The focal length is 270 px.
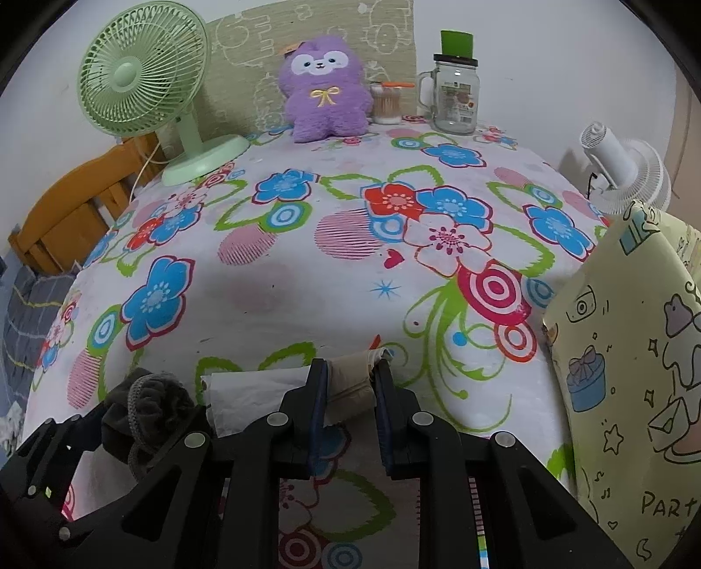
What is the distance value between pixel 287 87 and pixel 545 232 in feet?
1.361

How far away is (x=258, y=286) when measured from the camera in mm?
177

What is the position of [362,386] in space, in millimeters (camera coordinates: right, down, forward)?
(6, 37, 111)

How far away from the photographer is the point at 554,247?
0.178 metres

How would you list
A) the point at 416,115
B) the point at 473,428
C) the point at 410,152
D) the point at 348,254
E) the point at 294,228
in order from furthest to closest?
the point at 416,115
the point at 410,152
the point at 294,228
the point at 348,254
the point at 473,428

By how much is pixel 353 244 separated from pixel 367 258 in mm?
19

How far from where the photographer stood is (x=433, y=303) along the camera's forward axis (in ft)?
0.512

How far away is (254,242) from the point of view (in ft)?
0.688

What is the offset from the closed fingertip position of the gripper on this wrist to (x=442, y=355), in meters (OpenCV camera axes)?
(0.048, -0.007, 0.005)

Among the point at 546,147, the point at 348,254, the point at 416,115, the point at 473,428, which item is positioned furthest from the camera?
the point at 546,147

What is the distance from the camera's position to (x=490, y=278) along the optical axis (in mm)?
163

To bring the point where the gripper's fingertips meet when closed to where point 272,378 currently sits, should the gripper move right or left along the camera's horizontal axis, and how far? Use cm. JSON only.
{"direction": "left", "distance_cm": 3.4}

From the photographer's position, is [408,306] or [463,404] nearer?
[463,404]

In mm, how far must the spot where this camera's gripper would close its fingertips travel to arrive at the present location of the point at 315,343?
29

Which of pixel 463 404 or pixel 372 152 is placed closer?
pixel 463 404

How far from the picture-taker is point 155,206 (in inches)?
11.98

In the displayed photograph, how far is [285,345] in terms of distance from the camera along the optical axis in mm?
148

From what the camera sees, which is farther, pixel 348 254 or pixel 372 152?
pixel 372 152

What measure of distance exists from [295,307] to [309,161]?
23.1 cm

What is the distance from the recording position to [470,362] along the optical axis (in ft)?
0.426

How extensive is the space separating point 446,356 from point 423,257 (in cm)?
7.6

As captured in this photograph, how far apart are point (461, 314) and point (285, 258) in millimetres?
126

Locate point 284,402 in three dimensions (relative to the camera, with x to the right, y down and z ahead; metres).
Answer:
(-0.022, 0.034, 0.085)

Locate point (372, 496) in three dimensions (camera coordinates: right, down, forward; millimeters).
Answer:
(10, 86, 95)

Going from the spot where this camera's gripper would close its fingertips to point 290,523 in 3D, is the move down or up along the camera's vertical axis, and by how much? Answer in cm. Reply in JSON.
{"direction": "down", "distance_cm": 6.4}

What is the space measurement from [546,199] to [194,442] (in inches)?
13.69

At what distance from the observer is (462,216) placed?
0.682 ft
